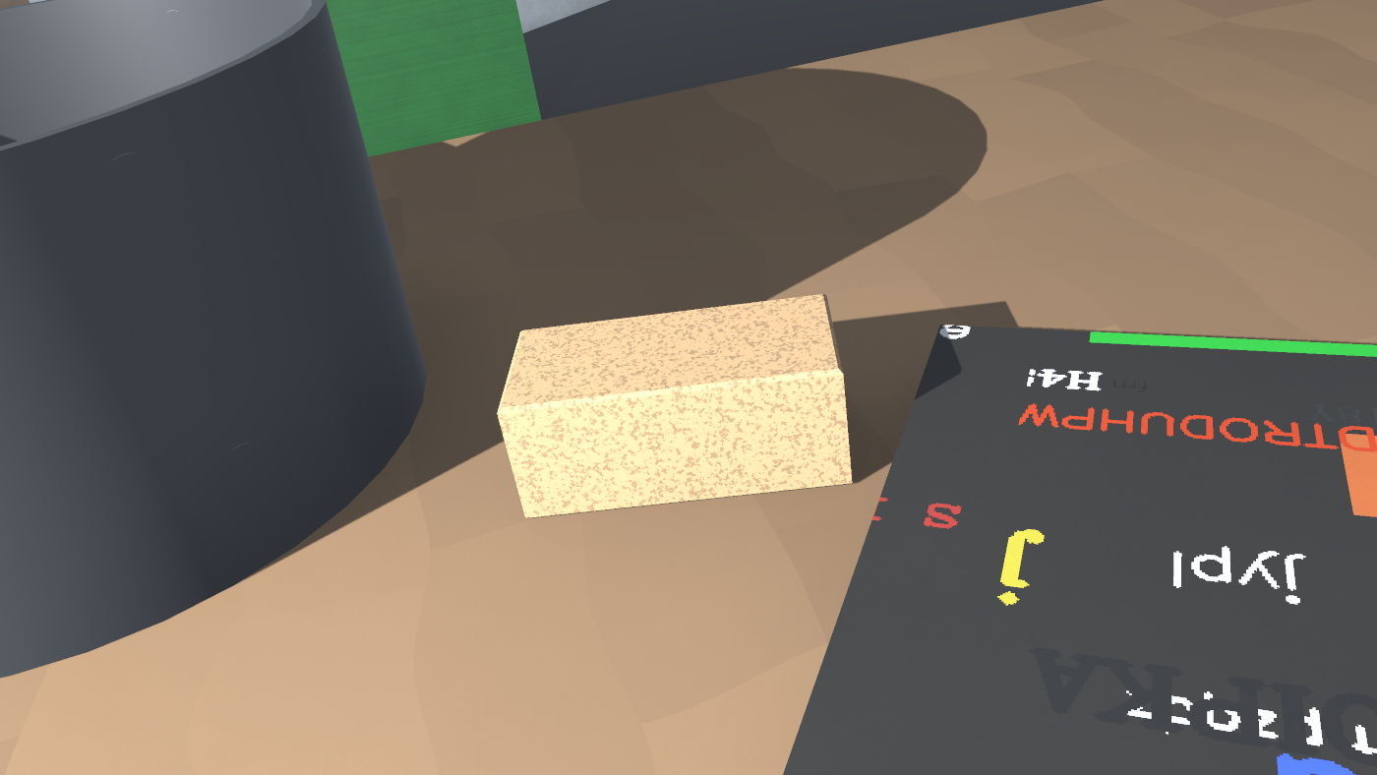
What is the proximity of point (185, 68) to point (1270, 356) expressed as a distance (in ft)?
0.932

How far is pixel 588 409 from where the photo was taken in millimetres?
220

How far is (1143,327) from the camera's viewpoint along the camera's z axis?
266 millimetres

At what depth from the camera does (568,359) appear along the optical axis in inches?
9.22

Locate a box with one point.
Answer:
[677, 407]

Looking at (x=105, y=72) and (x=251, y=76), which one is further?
(x=105, y=72)

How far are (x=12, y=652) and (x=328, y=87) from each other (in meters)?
0.127

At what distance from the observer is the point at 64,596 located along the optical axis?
8.34 inches

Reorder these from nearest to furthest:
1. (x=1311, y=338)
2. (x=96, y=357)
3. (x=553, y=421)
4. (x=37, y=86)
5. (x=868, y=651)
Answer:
(x=868, y=651), (x=96, y=357), (x=553, y=421), (x=1311, y=338), (x=37, y=86)

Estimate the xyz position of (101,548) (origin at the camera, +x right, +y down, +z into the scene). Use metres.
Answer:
(-0.110, 0.030, 0.211)

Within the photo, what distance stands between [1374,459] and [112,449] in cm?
22.4

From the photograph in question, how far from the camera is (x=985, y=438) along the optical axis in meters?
0.217

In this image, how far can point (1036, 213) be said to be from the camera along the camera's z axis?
0.327m

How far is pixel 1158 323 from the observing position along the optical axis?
0.875 ft

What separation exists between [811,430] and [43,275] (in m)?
0.139

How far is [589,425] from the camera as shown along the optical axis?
0.222 meters

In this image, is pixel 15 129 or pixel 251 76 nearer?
pixel 251 76

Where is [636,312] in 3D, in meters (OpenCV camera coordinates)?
(-0.014, -0.021, 0.310)
